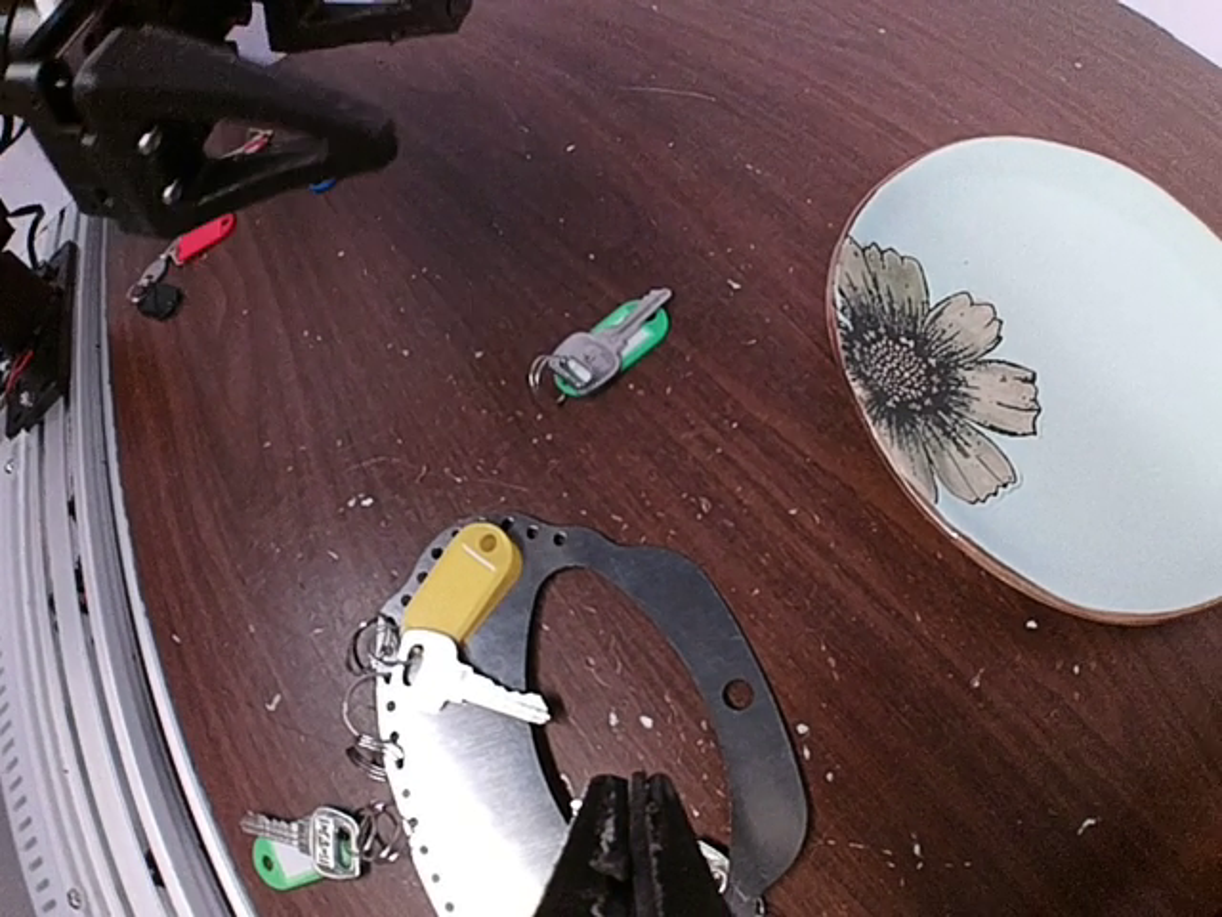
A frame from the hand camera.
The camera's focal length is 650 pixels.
front-most of the yellow-tagged key at 478,572, the red-tagged key at 193,249:
the yellow-tagged key
physical length of the yellow-tagged key at 478,572:
4cm
measured distance the red-tagged key at 193,249 to the yellow-tagged key at 478,572:
30cm
